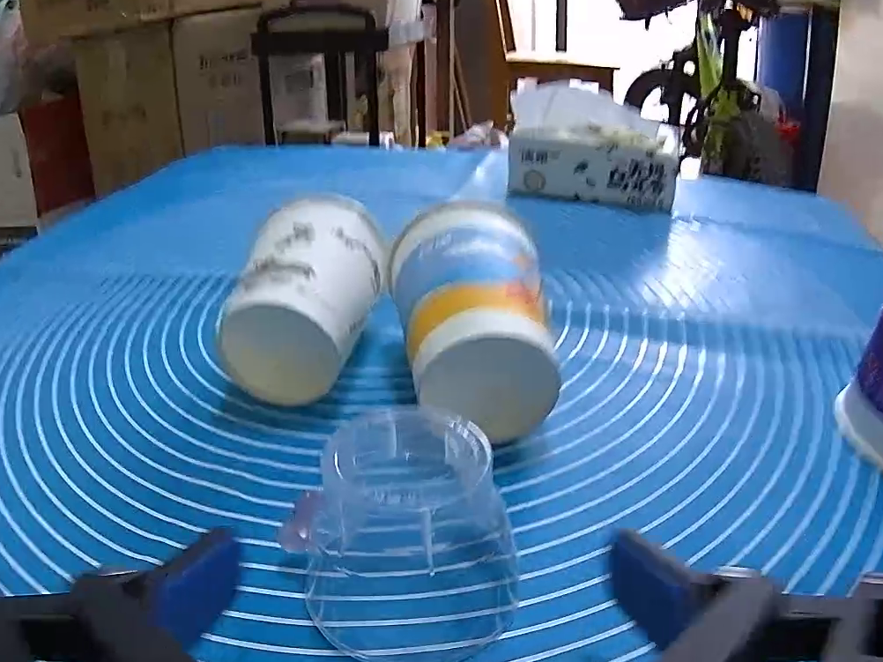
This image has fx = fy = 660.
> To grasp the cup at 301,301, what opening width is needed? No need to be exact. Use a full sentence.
For the cup at 301,301, the width is 5 centimetres.
